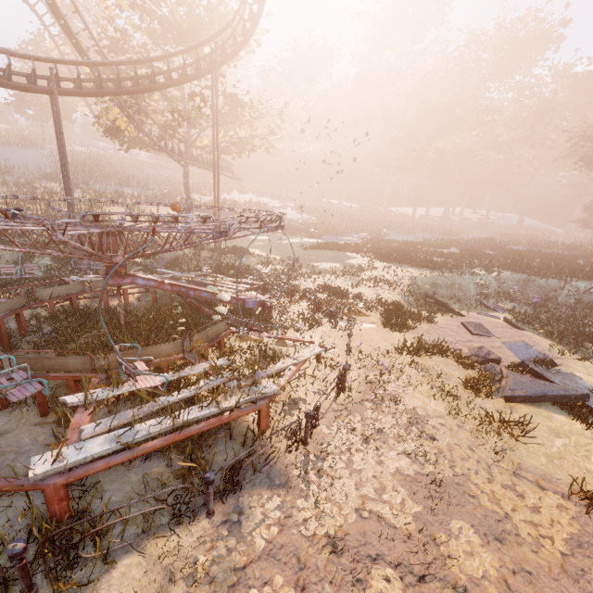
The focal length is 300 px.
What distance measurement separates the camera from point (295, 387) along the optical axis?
23.8ft

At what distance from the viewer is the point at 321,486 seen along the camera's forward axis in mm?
4738

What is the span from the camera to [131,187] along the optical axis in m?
43.0

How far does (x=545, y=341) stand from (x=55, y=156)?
218 ft

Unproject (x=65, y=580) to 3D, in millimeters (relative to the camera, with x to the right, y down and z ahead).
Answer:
(-2662, 3270, 3414)

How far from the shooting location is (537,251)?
32.8 m

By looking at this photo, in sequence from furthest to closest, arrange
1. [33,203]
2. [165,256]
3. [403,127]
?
[403,127]
[33,203]
[165,256]

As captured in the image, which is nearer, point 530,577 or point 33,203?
point 530,577

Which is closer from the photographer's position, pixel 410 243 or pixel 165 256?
pixel 165 256

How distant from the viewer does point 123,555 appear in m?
3.73

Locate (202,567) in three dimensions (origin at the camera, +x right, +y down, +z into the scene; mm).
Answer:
(-1141, 3287, 3596)

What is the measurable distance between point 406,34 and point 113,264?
6918 centimetres

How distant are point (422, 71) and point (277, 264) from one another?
58019 millimetres

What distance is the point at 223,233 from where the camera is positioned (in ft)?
18.6

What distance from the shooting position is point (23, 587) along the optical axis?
3.32 metres

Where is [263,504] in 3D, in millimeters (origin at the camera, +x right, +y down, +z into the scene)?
(-487, 3080, 4391)

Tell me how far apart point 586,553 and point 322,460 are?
13.2 ft

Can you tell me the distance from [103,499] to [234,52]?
21.2 m

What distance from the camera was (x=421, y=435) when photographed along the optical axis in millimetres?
6004

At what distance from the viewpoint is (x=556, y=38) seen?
48406mm

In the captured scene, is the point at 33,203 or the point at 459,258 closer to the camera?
the point at 459,258

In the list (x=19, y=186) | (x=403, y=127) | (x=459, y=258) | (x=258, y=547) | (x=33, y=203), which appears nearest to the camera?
(x=258, y=547)

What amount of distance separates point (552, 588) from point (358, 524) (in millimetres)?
2531
